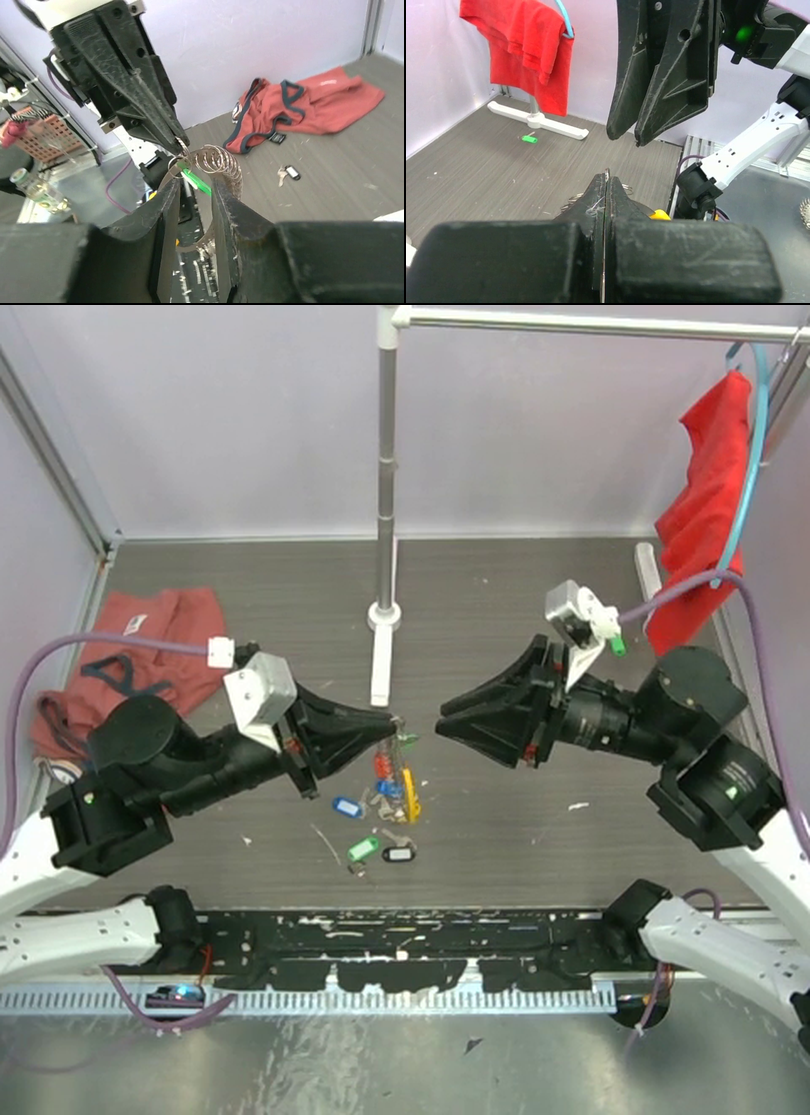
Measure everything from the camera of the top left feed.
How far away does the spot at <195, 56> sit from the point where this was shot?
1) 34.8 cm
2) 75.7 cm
2
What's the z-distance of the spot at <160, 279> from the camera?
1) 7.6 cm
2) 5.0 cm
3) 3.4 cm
1
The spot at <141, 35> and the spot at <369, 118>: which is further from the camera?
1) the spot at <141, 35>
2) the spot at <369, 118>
2
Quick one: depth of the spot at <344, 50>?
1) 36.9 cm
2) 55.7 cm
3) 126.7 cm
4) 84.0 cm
4
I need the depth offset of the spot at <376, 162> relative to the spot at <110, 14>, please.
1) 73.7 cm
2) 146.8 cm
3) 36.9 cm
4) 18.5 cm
3
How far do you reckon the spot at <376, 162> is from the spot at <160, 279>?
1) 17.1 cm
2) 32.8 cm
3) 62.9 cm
3
